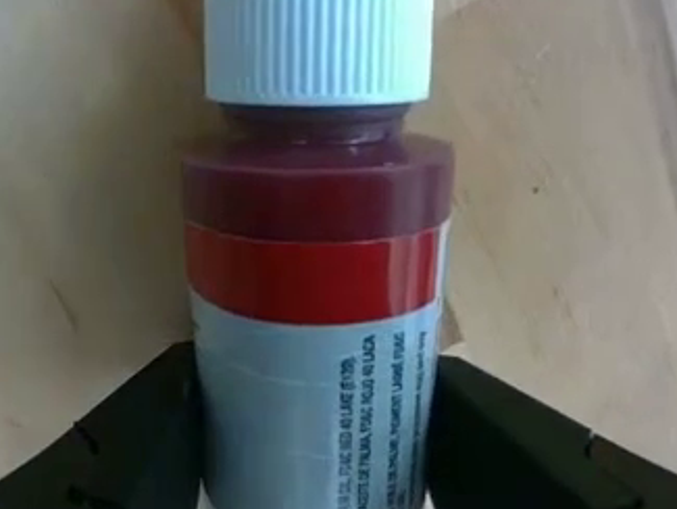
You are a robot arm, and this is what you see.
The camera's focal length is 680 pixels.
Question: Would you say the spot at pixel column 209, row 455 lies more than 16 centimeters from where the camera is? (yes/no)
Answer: no

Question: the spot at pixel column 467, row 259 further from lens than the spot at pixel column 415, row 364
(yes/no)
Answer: yes

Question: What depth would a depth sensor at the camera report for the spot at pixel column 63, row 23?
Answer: ~8.6 centimeters

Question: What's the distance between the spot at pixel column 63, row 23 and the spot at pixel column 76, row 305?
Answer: ~4.1 centimeters

